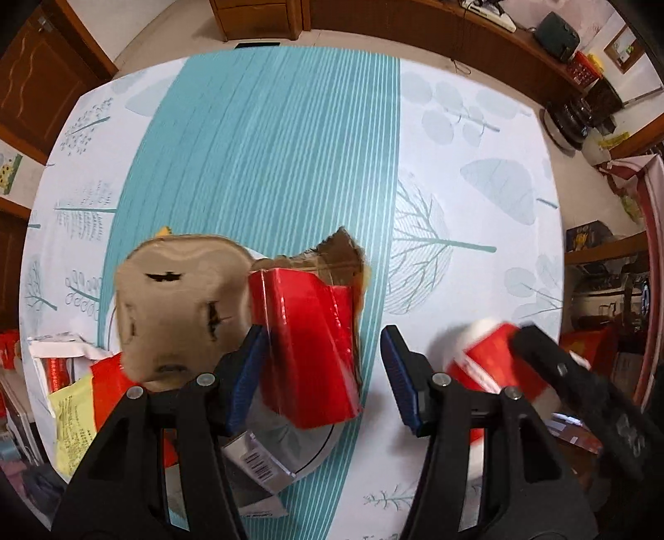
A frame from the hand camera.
[request] The red packet near column 307, row 379 — how wide is it in reality? Tell me briefly.
[reply] Maybe 3.8 cm.
